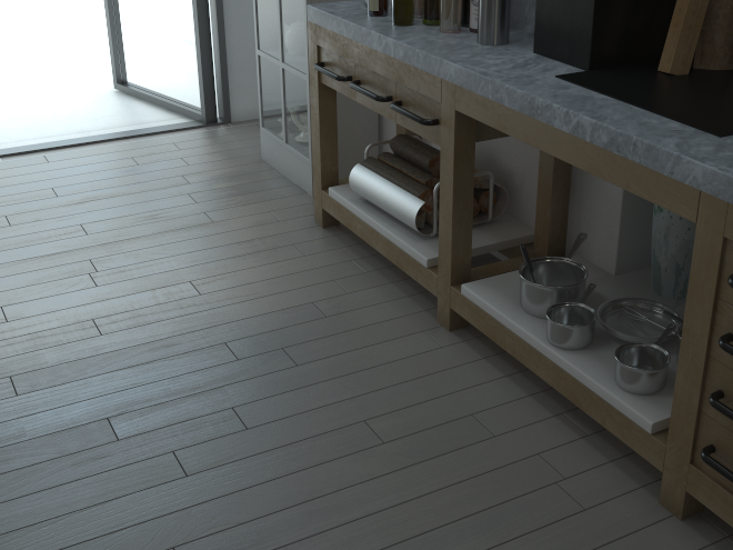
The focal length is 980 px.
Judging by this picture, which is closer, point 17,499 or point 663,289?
point 17,499

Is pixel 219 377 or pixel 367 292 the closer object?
pixel 219 377

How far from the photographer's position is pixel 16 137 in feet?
18.3

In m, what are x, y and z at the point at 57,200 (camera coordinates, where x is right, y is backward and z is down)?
(-1.45, -4.69, -0.35)

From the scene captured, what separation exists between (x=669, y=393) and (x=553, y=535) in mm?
525

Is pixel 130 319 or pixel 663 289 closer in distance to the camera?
pixel 663 289

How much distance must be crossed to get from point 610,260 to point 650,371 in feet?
2.60

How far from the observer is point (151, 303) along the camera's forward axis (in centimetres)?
373

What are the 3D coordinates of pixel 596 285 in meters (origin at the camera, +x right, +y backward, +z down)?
(0.79, -3.33, 0.03)

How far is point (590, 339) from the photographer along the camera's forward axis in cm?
294

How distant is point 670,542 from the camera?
2499 mm

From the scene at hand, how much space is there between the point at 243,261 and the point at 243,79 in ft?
6.55

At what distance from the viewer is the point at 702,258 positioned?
229 cm

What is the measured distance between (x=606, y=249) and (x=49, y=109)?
3944 mm

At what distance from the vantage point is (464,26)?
3.58 m

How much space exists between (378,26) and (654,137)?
1.50 meters

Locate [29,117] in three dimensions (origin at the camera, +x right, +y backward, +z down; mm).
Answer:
(-1998, -5910, -938)

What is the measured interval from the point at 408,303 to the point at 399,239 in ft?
0.80

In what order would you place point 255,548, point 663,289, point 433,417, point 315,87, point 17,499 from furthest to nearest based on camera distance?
point 315,87, point 663,289, point 433,417, point 17,499, point 255,548

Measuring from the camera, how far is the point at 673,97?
2.70m

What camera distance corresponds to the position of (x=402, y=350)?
11.1 ft

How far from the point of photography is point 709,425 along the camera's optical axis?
2.41m

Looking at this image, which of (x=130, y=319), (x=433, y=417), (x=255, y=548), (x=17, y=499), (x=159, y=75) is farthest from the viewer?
(x=159, y=75)
